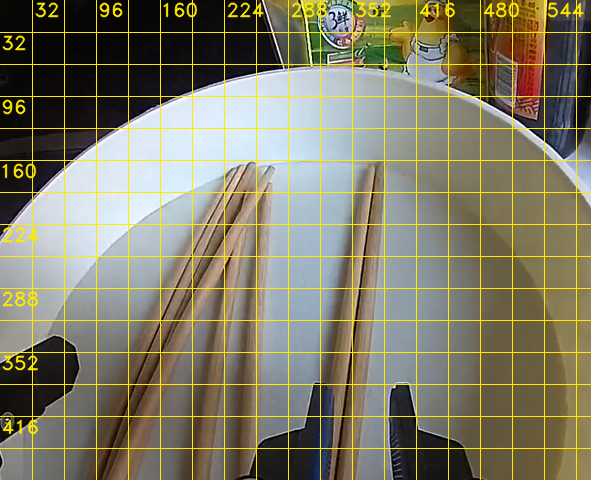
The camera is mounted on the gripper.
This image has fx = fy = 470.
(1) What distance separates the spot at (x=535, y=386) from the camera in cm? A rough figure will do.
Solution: Roughly 16 cm.
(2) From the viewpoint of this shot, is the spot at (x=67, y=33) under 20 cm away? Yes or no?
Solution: No
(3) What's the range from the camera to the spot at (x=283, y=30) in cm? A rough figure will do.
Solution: 29 cm from the camera.
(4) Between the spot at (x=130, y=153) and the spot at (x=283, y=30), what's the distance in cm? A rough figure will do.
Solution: ~13 cm
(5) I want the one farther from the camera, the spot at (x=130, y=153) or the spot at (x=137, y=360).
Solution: The spot at (x=130, y=153) lies farther out.
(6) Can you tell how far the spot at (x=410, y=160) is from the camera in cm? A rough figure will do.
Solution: I'd say 23 cm.
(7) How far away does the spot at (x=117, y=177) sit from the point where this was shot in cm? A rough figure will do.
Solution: That's 26 cm.
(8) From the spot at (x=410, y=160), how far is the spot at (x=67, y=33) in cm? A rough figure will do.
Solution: It's about 29 cm.
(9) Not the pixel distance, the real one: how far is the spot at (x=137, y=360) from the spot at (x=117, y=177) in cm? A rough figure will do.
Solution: That's roughly 11 cm.
